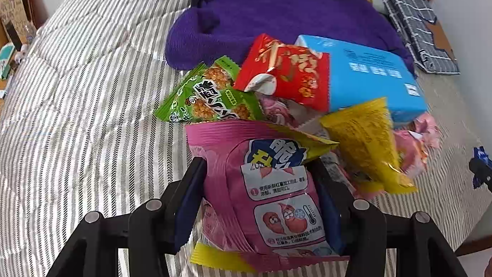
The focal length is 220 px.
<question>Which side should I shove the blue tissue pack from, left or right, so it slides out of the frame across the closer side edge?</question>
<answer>left</answer>
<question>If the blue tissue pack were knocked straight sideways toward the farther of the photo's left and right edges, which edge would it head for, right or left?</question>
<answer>left</answer>
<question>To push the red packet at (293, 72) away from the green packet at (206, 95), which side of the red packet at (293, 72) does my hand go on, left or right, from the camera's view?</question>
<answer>left</answer>
